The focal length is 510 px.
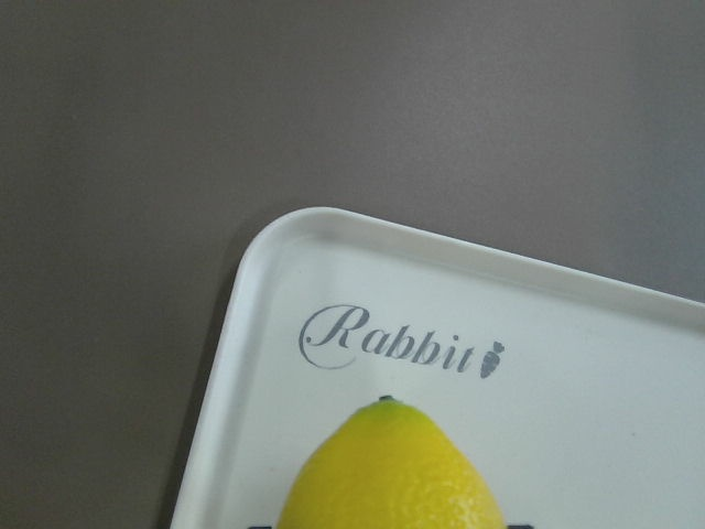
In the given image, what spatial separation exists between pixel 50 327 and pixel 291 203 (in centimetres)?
10.3

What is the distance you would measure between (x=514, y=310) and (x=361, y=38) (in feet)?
0.480

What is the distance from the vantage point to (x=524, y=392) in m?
0.220

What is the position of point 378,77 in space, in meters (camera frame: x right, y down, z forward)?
(0.012, -0.089, 0.241)

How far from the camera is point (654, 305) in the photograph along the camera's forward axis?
239mm

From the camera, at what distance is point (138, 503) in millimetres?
182

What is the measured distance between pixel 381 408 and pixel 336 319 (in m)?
0.043

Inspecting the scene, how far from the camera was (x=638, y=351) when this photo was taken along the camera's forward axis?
23.7cm

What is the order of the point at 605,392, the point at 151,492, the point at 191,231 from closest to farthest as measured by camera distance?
the point at 151,492 < the point at 191,231 < the point at 605,392

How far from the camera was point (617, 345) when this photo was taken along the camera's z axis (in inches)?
9.26

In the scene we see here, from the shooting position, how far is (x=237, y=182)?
0.216 metres

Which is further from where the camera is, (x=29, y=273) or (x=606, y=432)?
(x=606, y=432)

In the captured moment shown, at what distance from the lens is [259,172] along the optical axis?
0.219 meters

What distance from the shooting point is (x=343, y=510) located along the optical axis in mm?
130

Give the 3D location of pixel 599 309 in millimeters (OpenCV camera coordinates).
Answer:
(114, 19, 237)

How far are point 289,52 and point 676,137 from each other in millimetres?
207

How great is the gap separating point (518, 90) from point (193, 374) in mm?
202

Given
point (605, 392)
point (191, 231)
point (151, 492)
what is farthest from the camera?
point (605, 392)

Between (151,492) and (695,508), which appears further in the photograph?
(695,508)

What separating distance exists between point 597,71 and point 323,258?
0.596 feet

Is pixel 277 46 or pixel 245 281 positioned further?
pixel 277 46

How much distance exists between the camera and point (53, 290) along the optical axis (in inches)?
7.54

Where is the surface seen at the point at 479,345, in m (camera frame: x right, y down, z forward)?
(0.055, 0.034, 0.221)
